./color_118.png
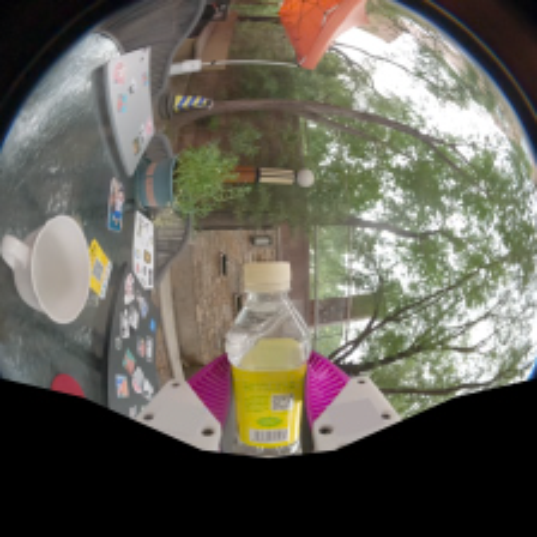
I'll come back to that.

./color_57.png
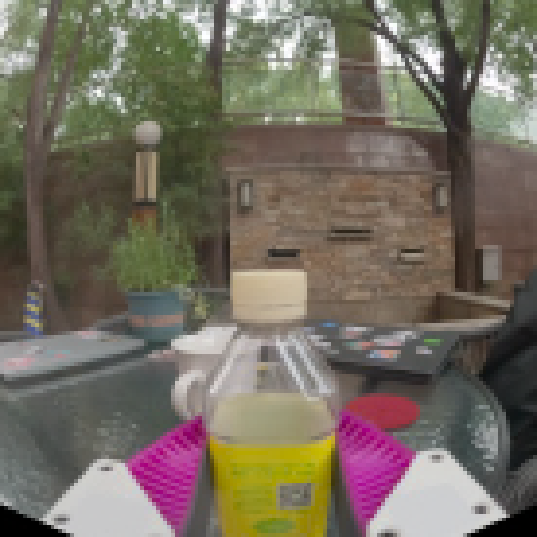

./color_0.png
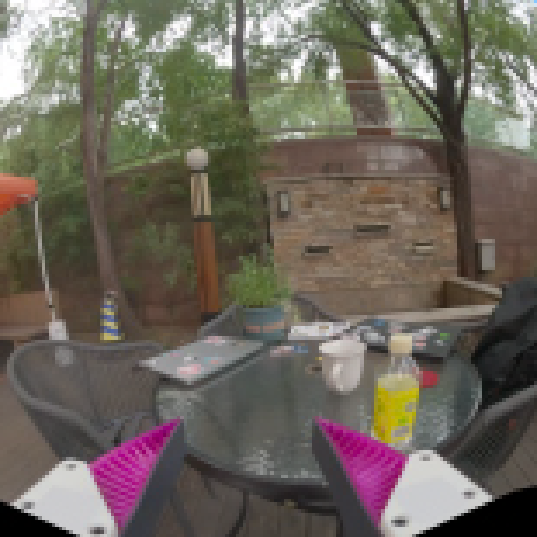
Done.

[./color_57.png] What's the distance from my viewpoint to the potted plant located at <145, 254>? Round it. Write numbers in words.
Seventy-one centimetres
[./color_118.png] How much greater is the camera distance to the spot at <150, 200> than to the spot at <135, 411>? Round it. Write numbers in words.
Fourteen centimetres
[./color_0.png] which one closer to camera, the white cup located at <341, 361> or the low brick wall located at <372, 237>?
The white cup
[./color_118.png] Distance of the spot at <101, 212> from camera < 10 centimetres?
Nope
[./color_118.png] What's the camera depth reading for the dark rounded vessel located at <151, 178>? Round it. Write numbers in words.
Forty-three centimetres
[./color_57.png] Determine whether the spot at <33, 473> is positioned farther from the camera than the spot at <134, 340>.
Nope
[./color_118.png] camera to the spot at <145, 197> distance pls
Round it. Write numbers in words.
Forty-four centimetres
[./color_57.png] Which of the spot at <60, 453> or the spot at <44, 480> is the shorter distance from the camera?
The spot at <44, 480>
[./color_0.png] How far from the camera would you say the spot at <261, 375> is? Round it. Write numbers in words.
Sixty-nine centimetres
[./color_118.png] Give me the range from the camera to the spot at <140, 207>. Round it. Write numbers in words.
Forty-six centimetres
